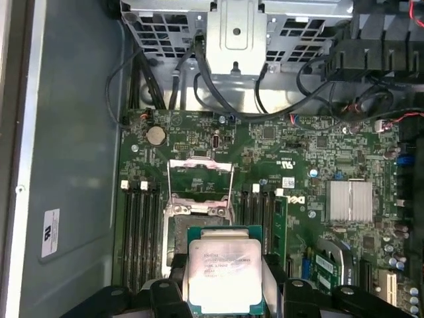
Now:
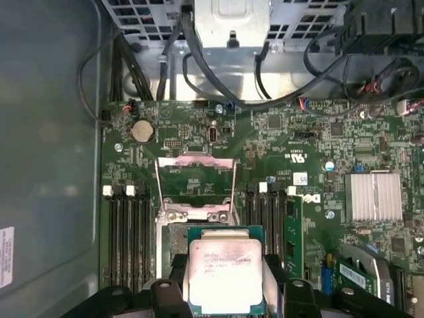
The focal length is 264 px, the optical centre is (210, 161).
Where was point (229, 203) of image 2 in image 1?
[227, 200]
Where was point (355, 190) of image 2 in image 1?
[334, 194]
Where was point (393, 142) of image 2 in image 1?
[369, 155]
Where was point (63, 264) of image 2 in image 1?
[88, 243]
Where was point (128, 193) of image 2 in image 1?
[142, 188]
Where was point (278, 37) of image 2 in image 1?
[276, 60]
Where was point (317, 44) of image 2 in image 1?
[309, 67]
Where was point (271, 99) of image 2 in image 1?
[267, 113]
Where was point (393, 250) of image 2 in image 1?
[364, 246]
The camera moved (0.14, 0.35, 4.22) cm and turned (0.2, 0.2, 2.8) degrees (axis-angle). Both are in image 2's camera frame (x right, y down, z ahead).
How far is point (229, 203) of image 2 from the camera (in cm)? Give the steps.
In image 1: (227, 200)
Lens distortion: small
Without the rotation = (227, 200) rotated by (-0.2, -0.2, -2.8) degrees = (228, 200)
Disparity in y = 200 - 203 = -3 px, too small to triangulate
Depth by eye ≈ 23.8 cm
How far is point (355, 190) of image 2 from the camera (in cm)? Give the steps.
In image 1: (334, 194)
Lens distortion: small
Without the rotation = (334, 194) rotated by (-0.2, -0.2, -2.8) degrees = (334, 189)
Disparity in x = 334 - 355 = -21 px
Pixels from centre = 334 - 210 = 124 px
Depth = (focal length * move right - pixels from centre * move ahead) / disparity = (264 * 0.14 - 124 * 4.22) / (-21) = (36.96 - 523.28) / (-21) = -486.32 / (-21) = 23.2 cm
